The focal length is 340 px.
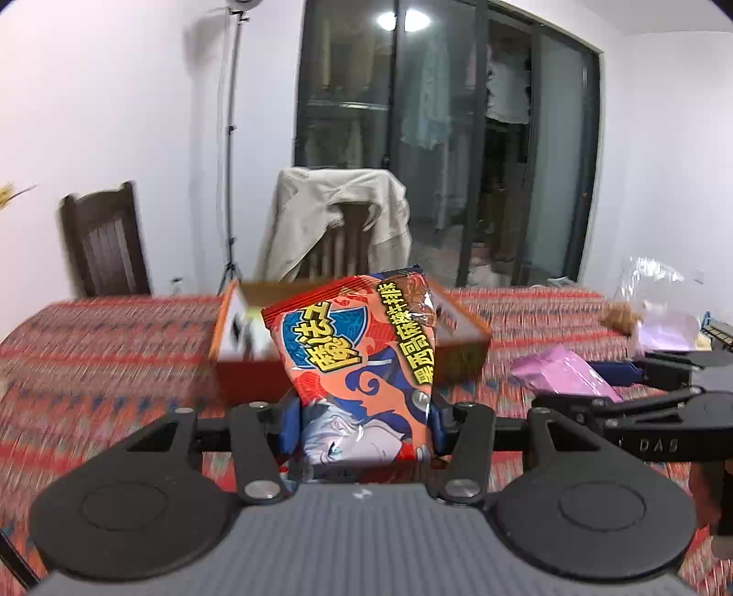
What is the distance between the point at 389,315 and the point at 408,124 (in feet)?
7.70

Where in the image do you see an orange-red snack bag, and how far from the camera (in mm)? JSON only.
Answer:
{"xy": [362, 362], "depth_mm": 126}

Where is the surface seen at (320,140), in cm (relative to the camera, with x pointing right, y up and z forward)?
(-25.9, 98.3, 185.6)

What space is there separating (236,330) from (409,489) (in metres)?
0.42

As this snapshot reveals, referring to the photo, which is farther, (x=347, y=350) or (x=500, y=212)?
(x=500, y=212)

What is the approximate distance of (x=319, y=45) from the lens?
1.59 m

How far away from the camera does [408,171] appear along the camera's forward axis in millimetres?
2255

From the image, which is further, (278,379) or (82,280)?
(82,280)

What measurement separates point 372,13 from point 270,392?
224.9 centimetres

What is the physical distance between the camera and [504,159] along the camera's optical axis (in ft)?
11.00

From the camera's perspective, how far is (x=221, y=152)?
1.52 metres

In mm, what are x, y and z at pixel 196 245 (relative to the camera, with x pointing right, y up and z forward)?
(-955, 341, 1770)

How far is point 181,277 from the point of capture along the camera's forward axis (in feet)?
5.13

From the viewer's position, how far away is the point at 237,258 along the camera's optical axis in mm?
1798

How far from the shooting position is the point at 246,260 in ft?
5.96

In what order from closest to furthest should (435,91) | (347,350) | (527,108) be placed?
1. (347,350)
2. (435,91)
3. (527,108)

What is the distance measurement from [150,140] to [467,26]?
2.06 m

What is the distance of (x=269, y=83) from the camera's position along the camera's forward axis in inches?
59.70
